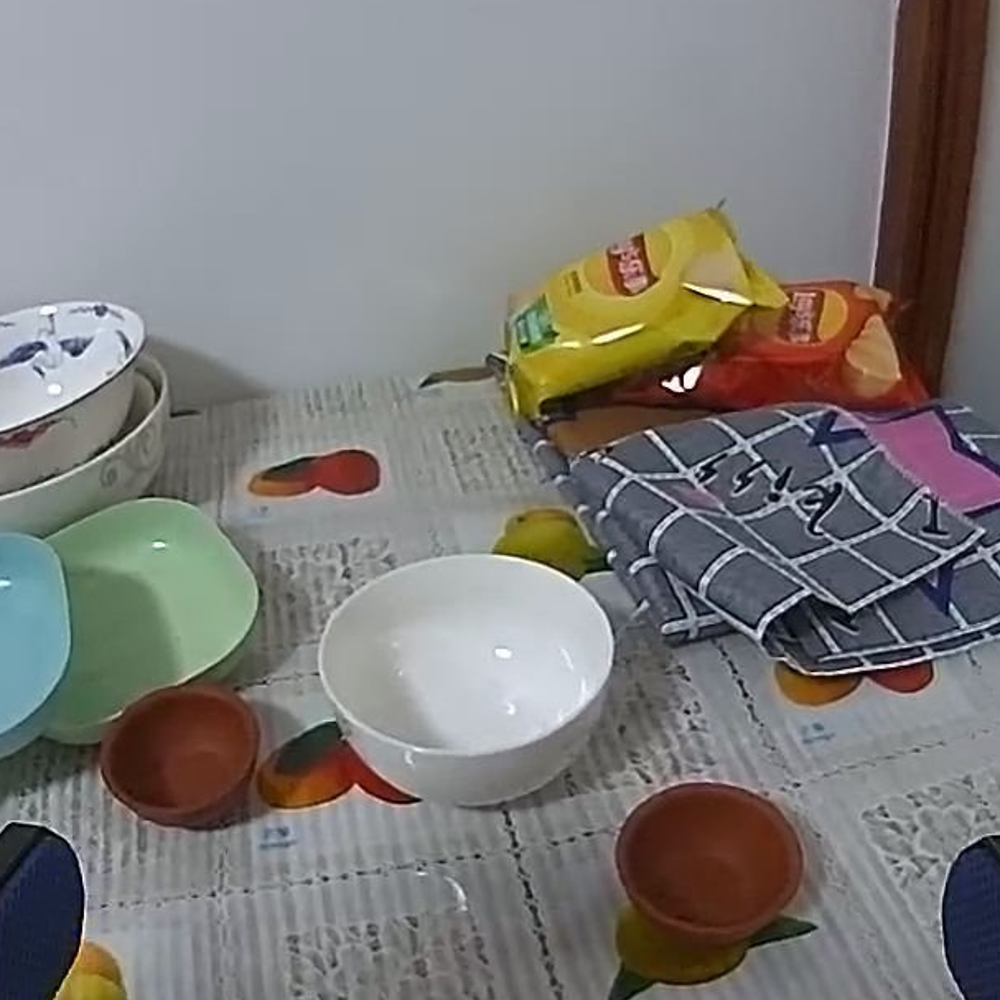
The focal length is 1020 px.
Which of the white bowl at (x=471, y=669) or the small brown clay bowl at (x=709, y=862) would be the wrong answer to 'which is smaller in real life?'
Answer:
the white bowl
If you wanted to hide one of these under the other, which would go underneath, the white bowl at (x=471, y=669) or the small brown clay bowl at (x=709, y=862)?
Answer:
the small brown clay bowl
